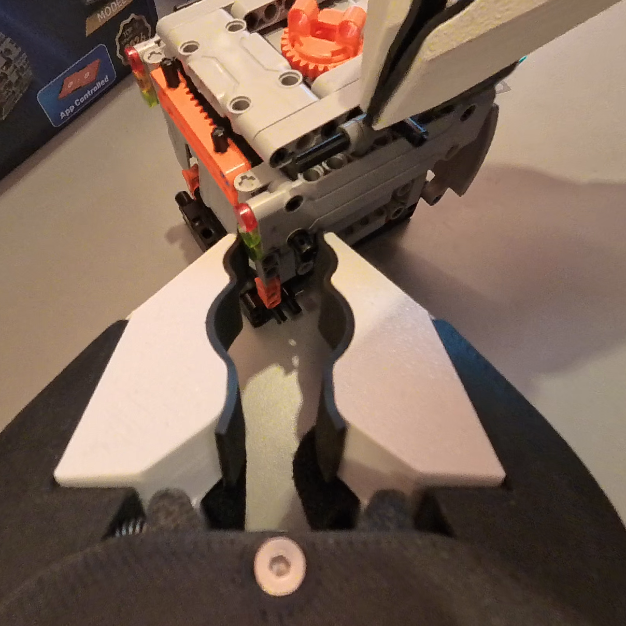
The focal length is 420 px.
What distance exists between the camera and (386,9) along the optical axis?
79 mm

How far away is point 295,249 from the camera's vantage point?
0.13m

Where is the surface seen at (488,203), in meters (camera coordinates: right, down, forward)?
(0.094, -0.062, 0.232)

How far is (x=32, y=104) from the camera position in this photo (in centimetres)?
20.7

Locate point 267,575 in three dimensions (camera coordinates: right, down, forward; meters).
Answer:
(-0.006, 0.032, 0.054)

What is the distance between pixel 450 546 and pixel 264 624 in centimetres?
2.4

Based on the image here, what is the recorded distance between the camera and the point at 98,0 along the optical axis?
0.20 m

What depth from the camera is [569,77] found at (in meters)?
0.27

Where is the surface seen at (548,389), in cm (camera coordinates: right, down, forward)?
(10.3, 3.2, 19.8)

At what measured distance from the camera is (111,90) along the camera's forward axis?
0.25m

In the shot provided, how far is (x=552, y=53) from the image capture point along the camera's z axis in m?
0.28

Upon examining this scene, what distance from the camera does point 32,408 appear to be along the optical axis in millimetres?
71

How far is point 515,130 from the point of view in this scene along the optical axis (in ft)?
0.82
